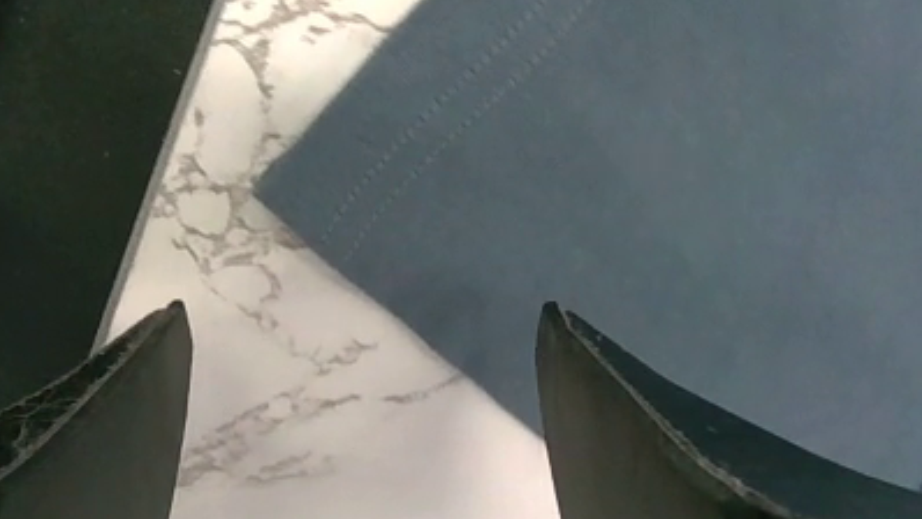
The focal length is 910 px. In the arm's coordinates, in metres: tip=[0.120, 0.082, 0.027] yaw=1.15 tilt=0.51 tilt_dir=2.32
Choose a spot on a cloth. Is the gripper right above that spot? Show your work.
Cloth: pixel (758, 100)
Where the gripper would land: (335, 288)
Gap right in the picture ≈ 0.081 m
Gap up in the picture ≈ 0.031 m
Picture right, in the arm's axes = (cos(yaw), sin(yaw)) = (cos(1.15), sin(1.15)) = (0.408, 0.913)
Picture up, in the arm's axes = (-sin(yaw), cos(yaw)) = (-0.913, 0.408)
Move = gap right * picture right + gap up * picture up = 0.081 * (0.408, 0.913) + 0.031 * (-0.913, 0.408) = (0.005, 0.087) m
Target = tip + move = (0.120, 0.082) + (0.005, 0.087) = (0.125, 0.169) m
Distance to move = sqrt(0.005^2 + 0.087^2) = 0.087 m
Lined up (within 0.02 m)? 0.087 >= 0.02, so no
